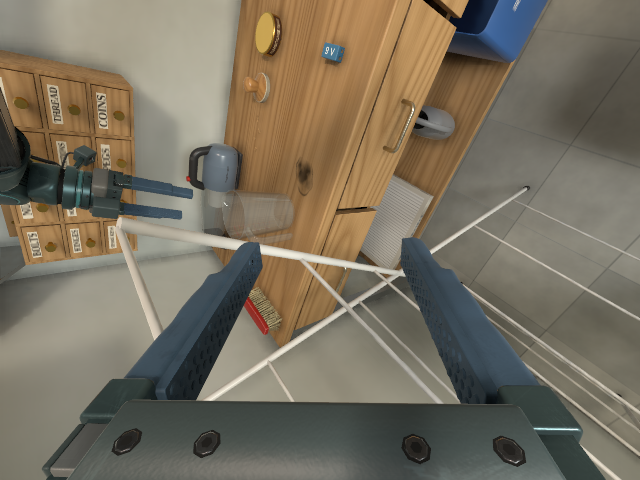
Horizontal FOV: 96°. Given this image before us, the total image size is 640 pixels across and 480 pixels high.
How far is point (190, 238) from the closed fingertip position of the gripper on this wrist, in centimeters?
20.1

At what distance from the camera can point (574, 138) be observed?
976mm

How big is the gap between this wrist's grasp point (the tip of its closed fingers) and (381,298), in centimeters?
118.0

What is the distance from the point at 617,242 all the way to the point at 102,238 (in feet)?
5.152

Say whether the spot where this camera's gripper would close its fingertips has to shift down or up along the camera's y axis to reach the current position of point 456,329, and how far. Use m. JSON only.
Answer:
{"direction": "down", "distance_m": 0.021}

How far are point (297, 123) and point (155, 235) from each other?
0.502m

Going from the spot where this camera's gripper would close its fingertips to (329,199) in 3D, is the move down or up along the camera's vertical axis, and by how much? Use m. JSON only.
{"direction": "up", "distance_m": 0.098}

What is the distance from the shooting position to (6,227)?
77.0 cm

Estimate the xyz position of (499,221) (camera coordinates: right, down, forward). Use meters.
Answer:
(0.733, -0.076, 1.176)

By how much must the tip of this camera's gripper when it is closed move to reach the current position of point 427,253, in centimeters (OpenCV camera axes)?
(4.7, -0.1, -2.6)

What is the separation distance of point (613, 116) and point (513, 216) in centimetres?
40.7

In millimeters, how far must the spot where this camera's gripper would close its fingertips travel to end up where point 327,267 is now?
633

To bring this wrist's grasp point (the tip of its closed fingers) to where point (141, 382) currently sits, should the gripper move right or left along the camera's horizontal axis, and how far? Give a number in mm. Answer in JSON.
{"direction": "left", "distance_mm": 52}

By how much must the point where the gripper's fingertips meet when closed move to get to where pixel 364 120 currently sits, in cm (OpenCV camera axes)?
(8.2, -24.4, 40.1)

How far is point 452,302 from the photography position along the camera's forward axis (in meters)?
0.102

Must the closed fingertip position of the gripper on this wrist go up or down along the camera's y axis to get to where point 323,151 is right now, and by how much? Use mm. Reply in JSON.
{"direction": "up", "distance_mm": 203}

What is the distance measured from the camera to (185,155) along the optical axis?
948 mm

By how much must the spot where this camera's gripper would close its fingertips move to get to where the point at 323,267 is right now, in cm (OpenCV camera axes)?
(0.4, 6.7, 61.7)

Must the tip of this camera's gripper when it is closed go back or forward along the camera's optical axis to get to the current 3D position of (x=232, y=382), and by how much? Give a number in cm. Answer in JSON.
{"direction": "forward", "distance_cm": 37.7}

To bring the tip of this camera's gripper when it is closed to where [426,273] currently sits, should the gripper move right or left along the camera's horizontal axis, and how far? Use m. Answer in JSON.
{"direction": "right", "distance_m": 0.040}
